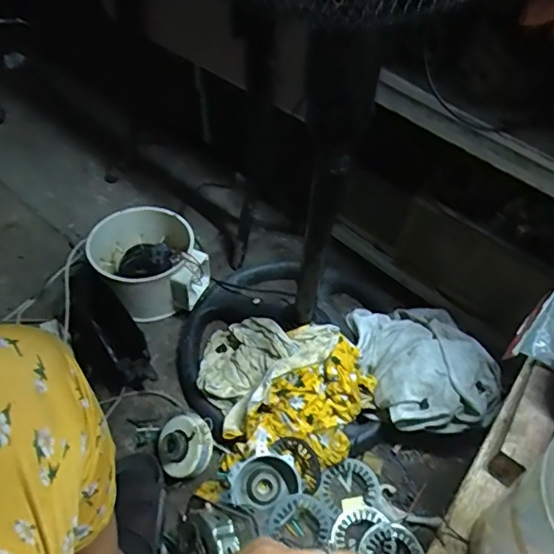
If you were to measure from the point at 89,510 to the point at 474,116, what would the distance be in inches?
28.38

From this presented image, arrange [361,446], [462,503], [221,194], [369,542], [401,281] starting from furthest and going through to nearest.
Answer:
[221,194] → [401,281] → [361,446] → [369,542] → [462,503]

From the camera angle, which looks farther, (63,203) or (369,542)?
(63,203)

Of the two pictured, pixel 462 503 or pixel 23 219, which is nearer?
pixel 462 503

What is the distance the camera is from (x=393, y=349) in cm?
90.7

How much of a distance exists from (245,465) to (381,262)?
53.8cm

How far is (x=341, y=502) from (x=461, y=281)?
421 mm

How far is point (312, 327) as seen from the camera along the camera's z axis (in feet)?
2.968

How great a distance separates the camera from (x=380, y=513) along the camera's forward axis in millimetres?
814

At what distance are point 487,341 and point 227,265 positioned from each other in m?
0.545

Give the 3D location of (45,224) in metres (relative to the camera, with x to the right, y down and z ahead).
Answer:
(-0.514, -0.117, 1.192)

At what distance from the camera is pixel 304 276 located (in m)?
0.840

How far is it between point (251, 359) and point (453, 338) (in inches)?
13.46

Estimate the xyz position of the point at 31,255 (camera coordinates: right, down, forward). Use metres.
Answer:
(-0.520, -0.045, 1.136)

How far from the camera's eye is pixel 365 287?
1.152 meters

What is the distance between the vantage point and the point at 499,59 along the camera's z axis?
76.0 cm

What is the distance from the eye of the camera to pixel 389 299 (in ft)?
3.758

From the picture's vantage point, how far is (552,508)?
0.356 metres

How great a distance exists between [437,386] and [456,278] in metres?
0.210

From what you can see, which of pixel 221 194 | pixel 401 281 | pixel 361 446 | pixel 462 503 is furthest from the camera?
pixel 221 194

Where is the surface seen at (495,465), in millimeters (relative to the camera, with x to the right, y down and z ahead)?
(222, 191, 546)

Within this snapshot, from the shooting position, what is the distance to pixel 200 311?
1.037m

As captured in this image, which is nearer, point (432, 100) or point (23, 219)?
point (432, 100)
